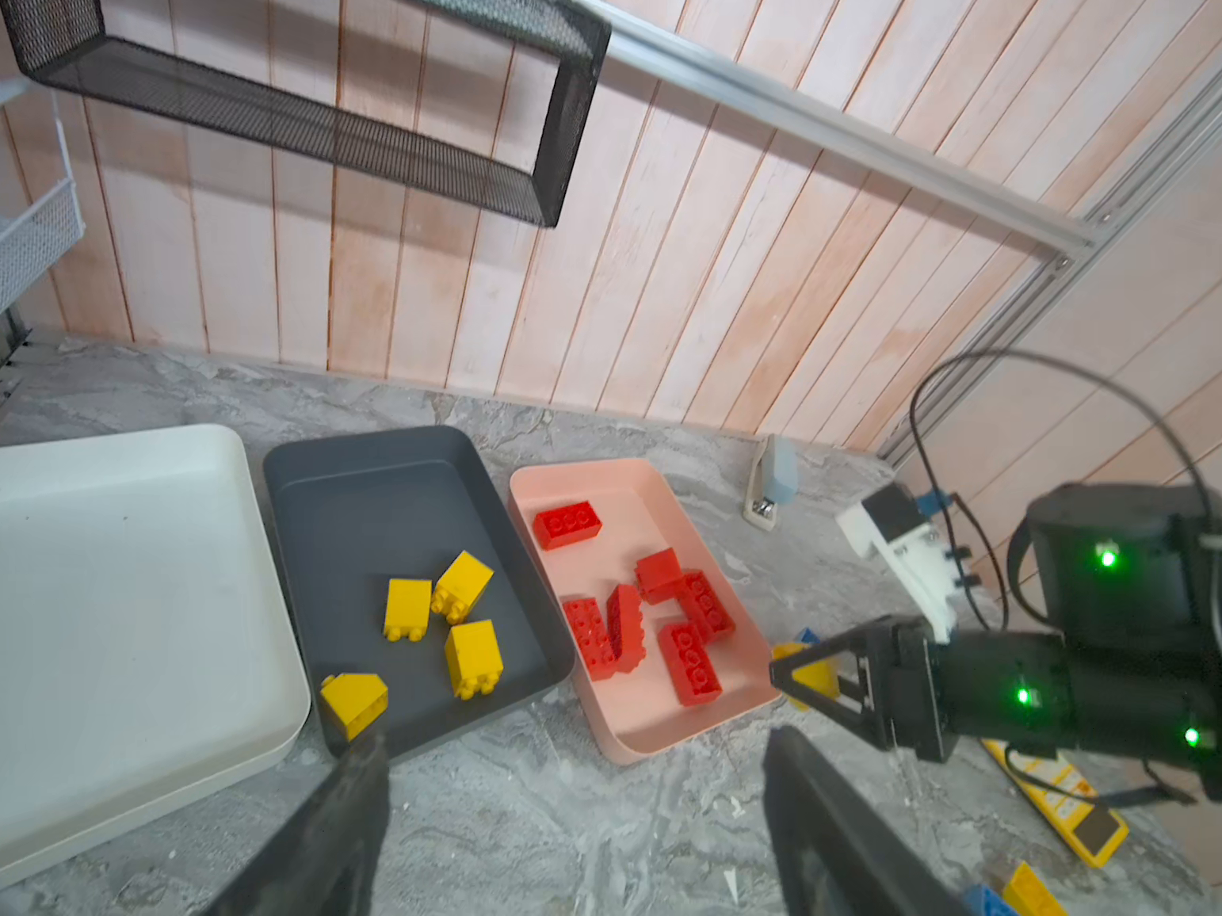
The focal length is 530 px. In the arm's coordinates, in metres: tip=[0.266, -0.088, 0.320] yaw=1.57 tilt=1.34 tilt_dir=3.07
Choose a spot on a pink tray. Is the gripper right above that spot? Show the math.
Pink tray: at (631, 706)
Going straight down, the gripper lands: below the image
Gap right in the image ≈ 0.149 m
Gap up in the image ≈ 0.173 m
Image right, in the arm's axes = (cos(yaw), sin(yaw)) = (cos(1.57), sin(1.57)) = (0.001, 1.000)
Image up, in the arm's axes = (-sin(yaw), cos(yaw)) = (-1.000, 0.001)
Move = gap right × image right + gap up × image up = 0.149 × (0.001, 1.000) + 0.173 × (-1.000, 0.001) = (-0.173, 0.149) m
Target = tip + move = (0.266, -0.088) + (-0.173, 0.149) = (0.093, 0.061) m
Length of the move = √((-0.173)² + 0.149²) = 0.228 m
Lined up (within 0.02 m)? 0.228 ≥ 0.02, so no
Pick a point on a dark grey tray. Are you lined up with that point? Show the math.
Dark grey tray: at (383, 501)
Going straight down, the gripper lands: below the image
Gap right in the image ≈ -0.092 m
Gap up in the image ≈ 0.320 m
Image right, in the arm's axes = (cos(yaw), sin(yaw)) = (cos(1.57), sin(1.57)) = (0.001, 1.000)
Image up, in the arm's axes = (-sin(yaw), cos(yaw)) = (-1.000, 0.001)
Move = gap right × image right + gap up × image up = -0.092 × (0.001, 1.000) + 0.320 × (-1.000, 0.001) = (-0.320, -0.092) m
Target = tip + move = (0.266, -0.088) + (-0.320, -0.092) = (-0.054, -0.180) m
Length of the move = √((-0.320)² + (-0.092)²) = 0.333 m
Lined up (within 0.02 m)? 0.333 ≥ 0.02, so no
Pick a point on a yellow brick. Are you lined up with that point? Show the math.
Yellow brick: at (473, 653)
Going straight down, the gripper lands: below the image
Gap right in the image ≈ 0.009 m
Gap up in the image ≈ 0.174 m
Image right, in the arm's axes = (cos(yaw), sin(yaw)) = (cos(1.57), sin(1.57)) = (0.001, 1.000)
Image up, in the arm's axes = (-sin(yaw), cos(yaw)) = (-1.000, 0.001)
Move = gap right × image right + gap up × image up = 0.009 × (0.001, 1.000) + 0.174 × (-1.000, 0.001) = (-0.174, 0.009) m
Target = tip + move = (0.266, -0.088) + (-0.174, 0.009) = (0.092, -0.079) m
Length of the move = √((-0.174)² + 0.009²) = 0.174 m
Lined up (within 0.02 m)? 0.174 ≥ 0.02, so no
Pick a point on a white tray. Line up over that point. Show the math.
White tray: at (93, 683)
Going straight down, the gripper lands: below the image
Gap right in the image ≈ -0.223 m
Gap up in the image ≈ 0.133 m
Image right, in the arm's axes = (cos(yaw), sin(yaw)) = (cos(1.57), sin(1.57)) = (0.001, 1.000)
Image up, in the arm's axes = (-sin(yaw), cos(yaw)) = (-1.000, 0.001)
Move = gap right × image right + gap up × image up = -0.223 × (0.001, 1.000) + 0.133 × (-1.000, 0.001) = (-0.133, -0.223) m
Target = tip + move = (0.266, -0.088) + (-0.133, -0.223) = (0.133, -0.311) m
Length of the move = √((-0.133)² + (-0.223)²) = 0.260 m
Lined up already (within 0.02 m)? 0.260 ≥ 0.02, so no
